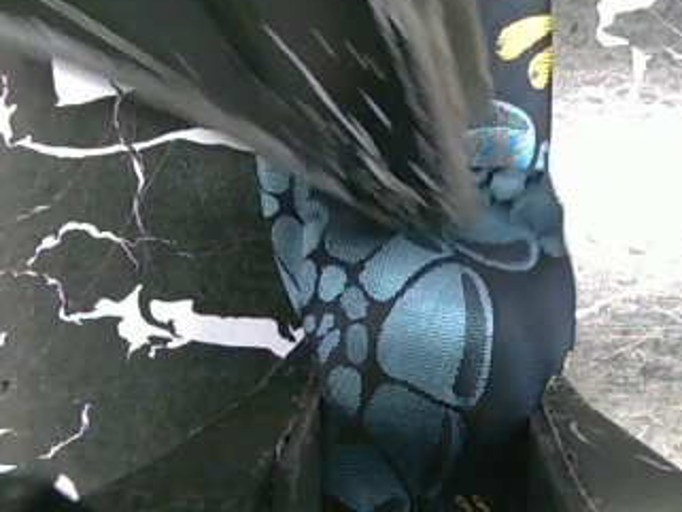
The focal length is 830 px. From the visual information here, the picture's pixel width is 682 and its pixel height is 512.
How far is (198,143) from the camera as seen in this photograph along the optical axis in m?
0.157

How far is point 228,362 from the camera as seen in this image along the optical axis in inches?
6.24

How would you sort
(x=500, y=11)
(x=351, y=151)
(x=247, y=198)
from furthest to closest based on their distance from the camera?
(x=247, y=198)
(x=500, y=11)
(x=351, y=151)

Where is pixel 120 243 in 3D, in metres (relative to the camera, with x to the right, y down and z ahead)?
(-0.040, -0.002, 0.160)

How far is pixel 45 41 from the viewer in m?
0.107

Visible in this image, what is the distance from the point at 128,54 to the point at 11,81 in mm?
65

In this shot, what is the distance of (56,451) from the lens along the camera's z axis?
0.163m

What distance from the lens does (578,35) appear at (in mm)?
148

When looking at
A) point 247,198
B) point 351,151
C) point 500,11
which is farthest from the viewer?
point 247,198

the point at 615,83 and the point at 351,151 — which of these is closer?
the point at 351,151

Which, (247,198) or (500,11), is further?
(247,198)

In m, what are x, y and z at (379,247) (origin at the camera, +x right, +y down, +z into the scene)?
(0.006, -0.001, 0.129)

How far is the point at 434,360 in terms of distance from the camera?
0.119 m

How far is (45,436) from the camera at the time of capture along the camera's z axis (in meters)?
0.163

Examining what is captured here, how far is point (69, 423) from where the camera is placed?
0.163 m

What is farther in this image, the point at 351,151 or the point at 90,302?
the point at 90,302

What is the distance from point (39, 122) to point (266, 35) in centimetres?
7.7

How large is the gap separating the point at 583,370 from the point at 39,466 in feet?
0.341

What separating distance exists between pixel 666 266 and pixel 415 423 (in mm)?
62

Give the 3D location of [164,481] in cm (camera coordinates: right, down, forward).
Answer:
(-1.7, 2.2, 8.3)

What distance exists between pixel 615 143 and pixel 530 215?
30 millimetres

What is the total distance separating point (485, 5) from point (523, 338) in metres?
0.057

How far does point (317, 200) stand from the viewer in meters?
0.140
